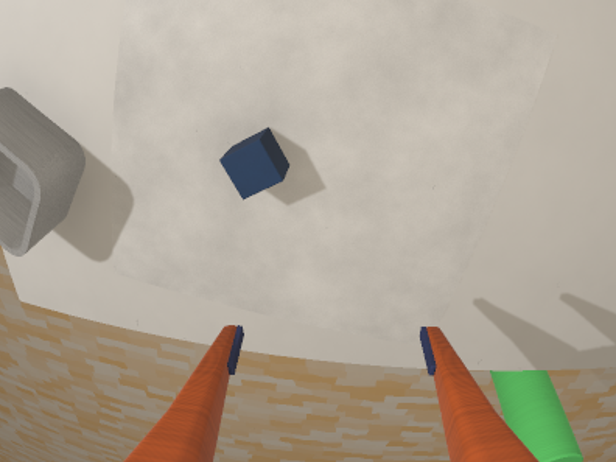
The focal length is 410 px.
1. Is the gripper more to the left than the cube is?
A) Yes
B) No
B
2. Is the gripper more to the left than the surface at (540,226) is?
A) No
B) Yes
B
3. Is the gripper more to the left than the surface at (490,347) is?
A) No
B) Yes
B
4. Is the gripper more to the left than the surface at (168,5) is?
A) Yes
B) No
B
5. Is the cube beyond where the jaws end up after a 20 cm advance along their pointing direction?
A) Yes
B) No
B
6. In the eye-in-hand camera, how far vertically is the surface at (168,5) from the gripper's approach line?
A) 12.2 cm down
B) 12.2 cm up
B
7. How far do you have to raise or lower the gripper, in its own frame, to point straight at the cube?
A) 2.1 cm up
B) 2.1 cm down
A
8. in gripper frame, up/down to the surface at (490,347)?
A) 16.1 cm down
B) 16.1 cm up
A
